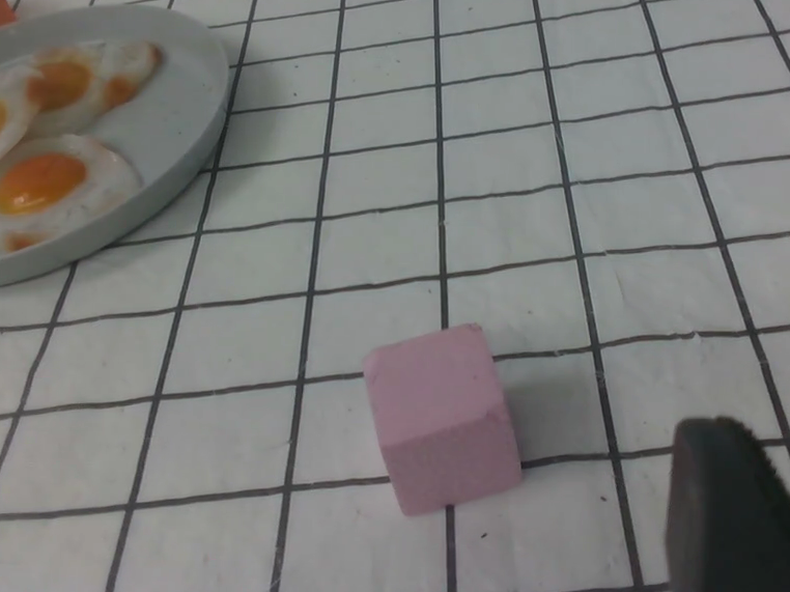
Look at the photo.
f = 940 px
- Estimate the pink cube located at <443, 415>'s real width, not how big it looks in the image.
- 35mm
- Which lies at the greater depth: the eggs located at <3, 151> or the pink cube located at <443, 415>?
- the eggs
